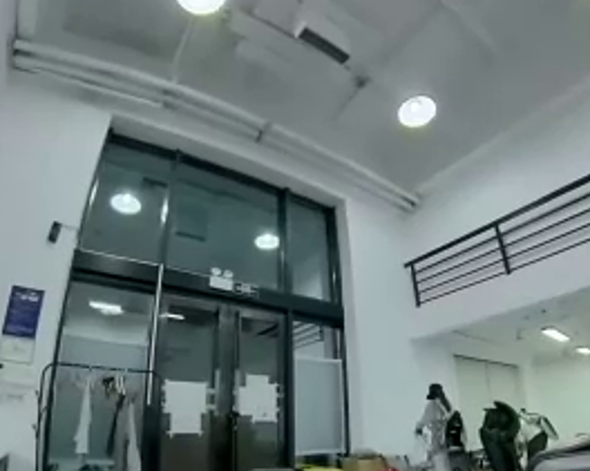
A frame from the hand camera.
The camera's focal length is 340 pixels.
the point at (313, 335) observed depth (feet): 14.0
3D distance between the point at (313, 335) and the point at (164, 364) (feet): 6.6
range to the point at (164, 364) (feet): 9.9
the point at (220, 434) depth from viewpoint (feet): 9.6
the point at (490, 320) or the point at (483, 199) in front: point at (490, 320)
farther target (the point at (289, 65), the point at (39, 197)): point at (289, 65)
